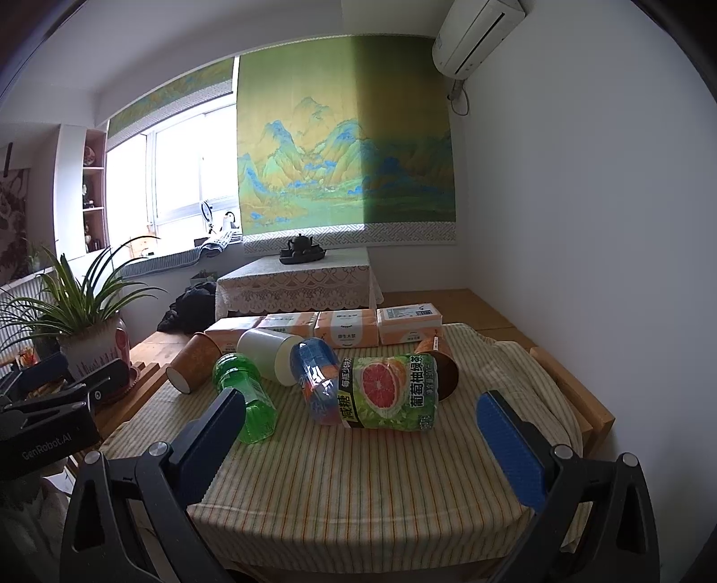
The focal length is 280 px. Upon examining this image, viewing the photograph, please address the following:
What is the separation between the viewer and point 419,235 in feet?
5.90

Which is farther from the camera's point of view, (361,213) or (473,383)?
(361,213)

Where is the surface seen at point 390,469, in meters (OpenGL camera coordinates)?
(0.031, -0.157, -0.242)

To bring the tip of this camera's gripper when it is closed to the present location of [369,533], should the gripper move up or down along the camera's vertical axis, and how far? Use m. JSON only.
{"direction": "down", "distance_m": 0.147}

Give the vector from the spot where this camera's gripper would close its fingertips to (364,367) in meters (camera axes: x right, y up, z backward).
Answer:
(0.004, -0.022, -0.155)

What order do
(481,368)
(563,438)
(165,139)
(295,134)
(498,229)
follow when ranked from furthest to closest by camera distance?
(165,139) → (295,134) → (498,229) → (481,368) → (563,438)

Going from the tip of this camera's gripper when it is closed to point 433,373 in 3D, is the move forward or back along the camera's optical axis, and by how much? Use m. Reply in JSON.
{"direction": "forward", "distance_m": 0.132}

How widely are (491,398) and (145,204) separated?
3641 millimetres

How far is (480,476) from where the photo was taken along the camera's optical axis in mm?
216

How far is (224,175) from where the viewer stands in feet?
7.51

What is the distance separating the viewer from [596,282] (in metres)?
0.67

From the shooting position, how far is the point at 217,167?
225.7 cm

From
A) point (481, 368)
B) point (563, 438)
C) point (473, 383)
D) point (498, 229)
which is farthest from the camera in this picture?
point (498, 229)

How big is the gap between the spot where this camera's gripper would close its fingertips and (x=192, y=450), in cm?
8.3

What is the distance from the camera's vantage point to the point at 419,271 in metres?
1.89

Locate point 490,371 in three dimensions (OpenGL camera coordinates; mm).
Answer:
(197, -90, -377)

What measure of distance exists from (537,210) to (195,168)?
9.849 ft

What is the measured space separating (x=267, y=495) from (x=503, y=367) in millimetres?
373

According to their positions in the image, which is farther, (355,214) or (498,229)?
(355,214)

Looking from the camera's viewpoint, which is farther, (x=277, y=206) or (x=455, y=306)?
(x=277, y=206)

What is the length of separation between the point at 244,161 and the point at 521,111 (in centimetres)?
173.2

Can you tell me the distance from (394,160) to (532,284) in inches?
46.06

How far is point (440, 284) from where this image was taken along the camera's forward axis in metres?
1.91

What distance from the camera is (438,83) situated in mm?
1404

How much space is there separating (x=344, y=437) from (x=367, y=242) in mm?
1646

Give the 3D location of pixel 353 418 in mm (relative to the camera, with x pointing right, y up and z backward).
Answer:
(-7, -111, -271)

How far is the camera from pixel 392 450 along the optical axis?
0.27 metres
